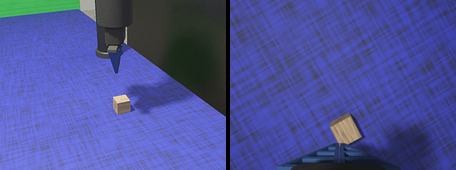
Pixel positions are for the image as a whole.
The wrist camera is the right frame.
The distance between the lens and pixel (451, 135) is 26.3 cm.
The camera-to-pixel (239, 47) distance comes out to 24.9 cm.
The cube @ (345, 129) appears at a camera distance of 22.6 cm.
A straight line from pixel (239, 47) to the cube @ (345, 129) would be 18.3 cm long.
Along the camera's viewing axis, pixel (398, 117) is 25.9 cm out.
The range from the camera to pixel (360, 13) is 25.4 cm.
